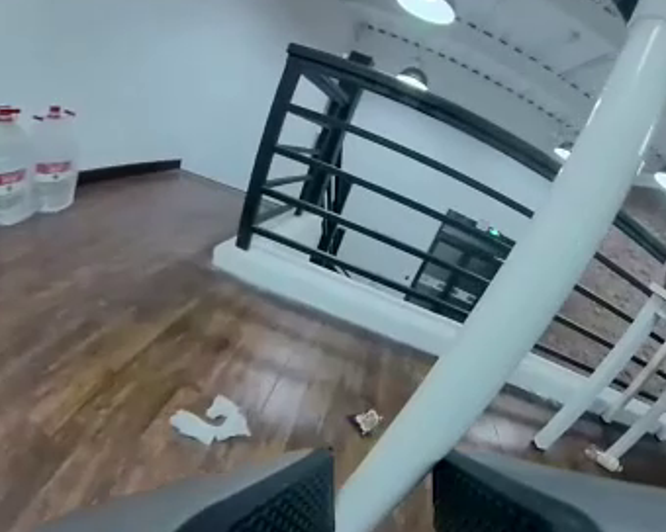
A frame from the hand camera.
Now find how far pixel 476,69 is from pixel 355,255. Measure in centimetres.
Somewhere around 457.1 centimetres.
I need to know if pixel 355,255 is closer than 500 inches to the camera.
yes
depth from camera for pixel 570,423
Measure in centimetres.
Pixel 570,423 sits about 79.4 centimetres away.
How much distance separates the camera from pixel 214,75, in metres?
Roughly 2.492 metres.
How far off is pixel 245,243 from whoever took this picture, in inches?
Somewhere near 54.7 inches.
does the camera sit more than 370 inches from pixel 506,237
no
